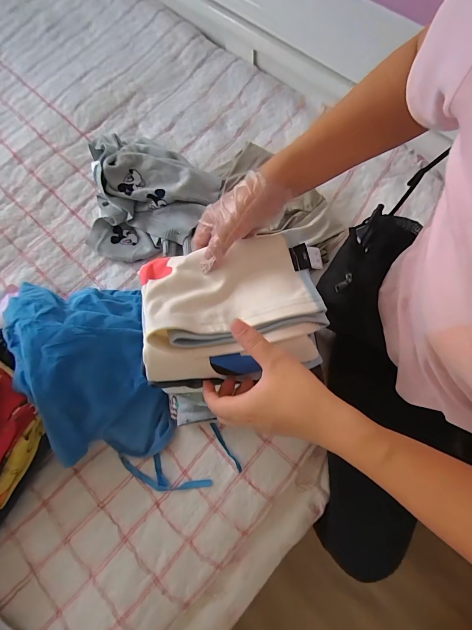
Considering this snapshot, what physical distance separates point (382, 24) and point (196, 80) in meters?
0.399

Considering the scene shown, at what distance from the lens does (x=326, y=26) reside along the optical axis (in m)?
0.603

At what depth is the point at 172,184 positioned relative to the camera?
23.12 inches

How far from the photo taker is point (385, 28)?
568mm

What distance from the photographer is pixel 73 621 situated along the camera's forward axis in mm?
454

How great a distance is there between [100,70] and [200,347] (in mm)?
807

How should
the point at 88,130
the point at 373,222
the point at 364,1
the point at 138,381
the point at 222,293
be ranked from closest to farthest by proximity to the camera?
1. the point at 222,293
2. the point at 373,222
3. the point at 138,381
4. the point at 364,1
5. the point at 88,130

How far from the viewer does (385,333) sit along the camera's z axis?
1.378 ft

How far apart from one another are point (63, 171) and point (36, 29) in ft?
1.484

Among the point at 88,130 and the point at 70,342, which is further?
the point at 88,130

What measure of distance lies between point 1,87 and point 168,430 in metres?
0.870

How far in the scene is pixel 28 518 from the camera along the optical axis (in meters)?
0.499

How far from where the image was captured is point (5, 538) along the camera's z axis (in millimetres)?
490

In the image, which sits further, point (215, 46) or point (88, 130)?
point (215, 46)

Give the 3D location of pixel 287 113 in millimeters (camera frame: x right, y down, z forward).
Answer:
(115, -453, 740)

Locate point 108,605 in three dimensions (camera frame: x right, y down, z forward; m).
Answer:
(-0.177, 0.402, 0.458)

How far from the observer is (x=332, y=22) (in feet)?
1.950

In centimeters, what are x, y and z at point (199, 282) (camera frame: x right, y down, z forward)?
(-4.0, -3.5, 35.7)

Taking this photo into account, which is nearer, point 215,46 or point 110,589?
point 110,589

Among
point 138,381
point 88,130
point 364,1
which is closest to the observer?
point 138,381

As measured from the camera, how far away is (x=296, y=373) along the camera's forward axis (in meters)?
0.279

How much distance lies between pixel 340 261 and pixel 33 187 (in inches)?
24.53

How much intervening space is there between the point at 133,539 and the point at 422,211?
0.749 m
